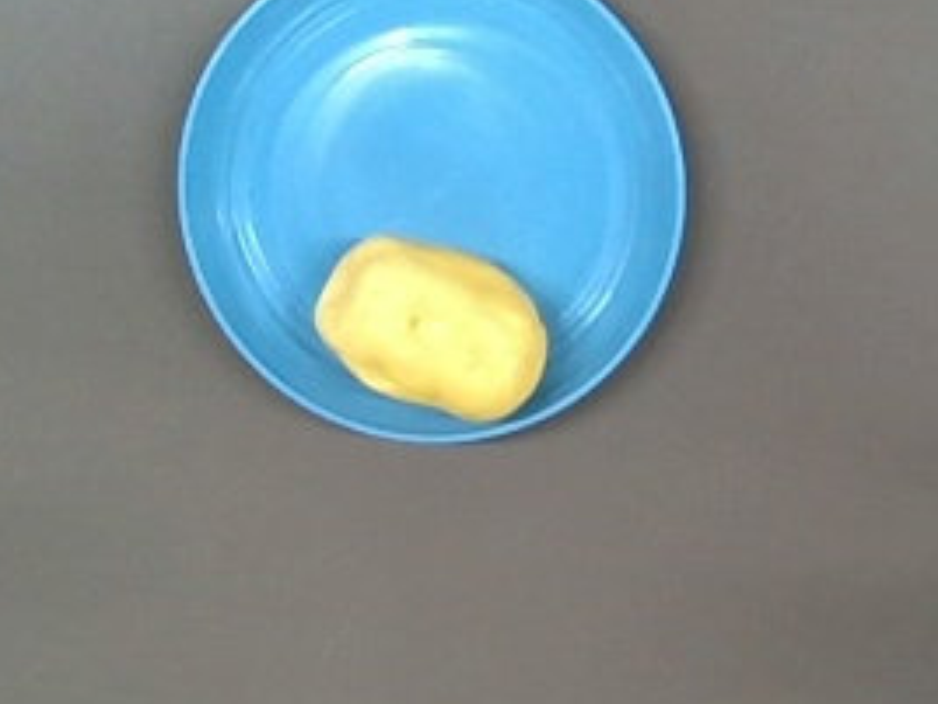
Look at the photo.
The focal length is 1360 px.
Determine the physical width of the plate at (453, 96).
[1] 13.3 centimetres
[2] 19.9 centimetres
[2] 19.9 centimetres
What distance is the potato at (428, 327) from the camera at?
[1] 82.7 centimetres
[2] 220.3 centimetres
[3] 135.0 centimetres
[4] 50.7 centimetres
[4] 50.7 centimetres
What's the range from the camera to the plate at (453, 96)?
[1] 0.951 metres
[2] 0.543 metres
[2] 0.543 metres
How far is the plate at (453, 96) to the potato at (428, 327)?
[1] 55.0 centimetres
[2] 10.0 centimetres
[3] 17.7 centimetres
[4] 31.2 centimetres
[2] 10.0 centimetres
